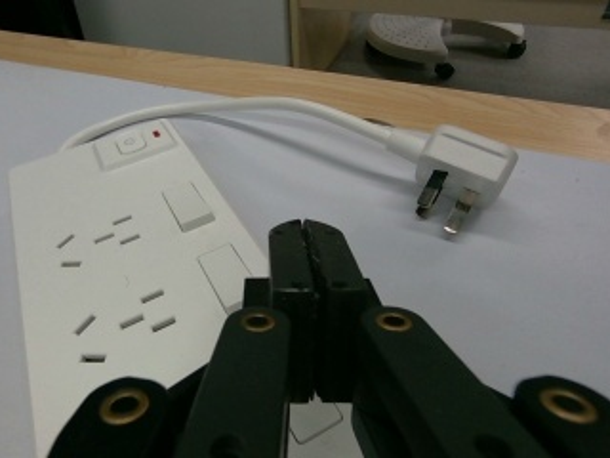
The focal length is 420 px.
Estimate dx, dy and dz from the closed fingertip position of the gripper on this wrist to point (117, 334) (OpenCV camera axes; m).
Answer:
(-0.058, 0.027, 0.015)

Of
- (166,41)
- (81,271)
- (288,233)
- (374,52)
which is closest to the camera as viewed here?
(288,233)

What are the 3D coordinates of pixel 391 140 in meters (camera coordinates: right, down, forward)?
(0.040, -0.042, 0.199)

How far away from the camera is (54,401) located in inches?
4.42

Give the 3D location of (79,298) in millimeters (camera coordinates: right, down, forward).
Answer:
(-79, 24, 137)

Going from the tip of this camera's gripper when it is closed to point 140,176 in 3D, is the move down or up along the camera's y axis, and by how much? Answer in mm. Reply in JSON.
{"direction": "up", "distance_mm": 31}

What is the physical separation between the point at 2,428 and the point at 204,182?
117 mm

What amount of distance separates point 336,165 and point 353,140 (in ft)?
0.083

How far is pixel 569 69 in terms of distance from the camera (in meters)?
1.645

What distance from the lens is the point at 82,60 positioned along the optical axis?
390 millimetres

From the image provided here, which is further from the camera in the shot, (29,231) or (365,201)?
(365,201)

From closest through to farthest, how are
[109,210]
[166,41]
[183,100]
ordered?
[109,210] → [183,100] → [166,41]

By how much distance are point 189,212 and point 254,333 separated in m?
0.106

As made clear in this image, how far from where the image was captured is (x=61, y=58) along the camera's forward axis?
39.6cm

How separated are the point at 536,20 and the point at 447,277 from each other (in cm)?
123.6

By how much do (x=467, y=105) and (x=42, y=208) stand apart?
0.278m

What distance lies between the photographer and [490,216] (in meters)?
0.198

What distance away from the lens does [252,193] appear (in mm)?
212

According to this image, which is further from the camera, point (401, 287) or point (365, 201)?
point (365, 201)

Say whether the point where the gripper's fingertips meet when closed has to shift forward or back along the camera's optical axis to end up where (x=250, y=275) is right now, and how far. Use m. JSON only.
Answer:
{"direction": "forward", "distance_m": 0.030}

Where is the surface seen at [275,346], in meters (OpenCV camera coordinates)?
(-0.005, 0.018, 0.065)

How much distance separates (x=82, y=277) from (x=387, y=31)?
1.737 meters

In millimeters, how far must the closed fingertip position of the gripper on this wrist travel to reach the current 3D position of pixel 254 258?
40

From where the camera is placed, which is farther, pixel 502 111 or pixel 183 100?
pixel 502 111

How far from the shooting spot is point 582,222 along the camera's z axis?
0.639 feet

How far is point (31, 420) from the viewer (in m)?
0.132

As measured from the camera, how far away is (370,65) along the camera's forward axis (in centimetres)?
171.8
